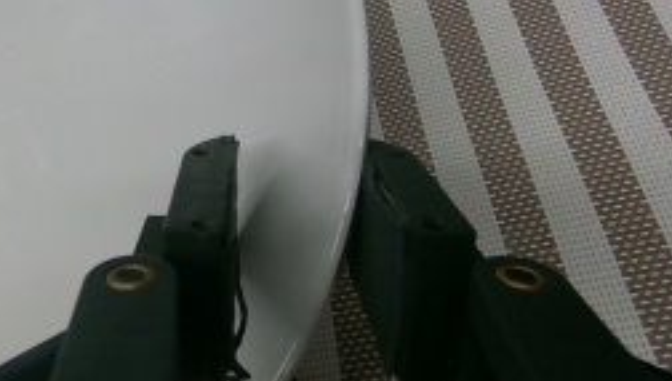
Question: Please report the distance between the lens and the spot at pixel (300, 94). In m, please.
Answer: 0.09

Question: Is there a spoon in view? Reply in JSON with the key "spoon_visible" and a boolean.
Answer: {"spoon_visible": false}

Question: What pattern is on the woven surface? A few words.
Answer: brown and white stripes

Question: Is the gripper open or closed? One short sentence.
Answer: The gripper is open.

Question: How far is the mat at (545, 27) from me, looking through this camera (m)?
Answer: 0.18

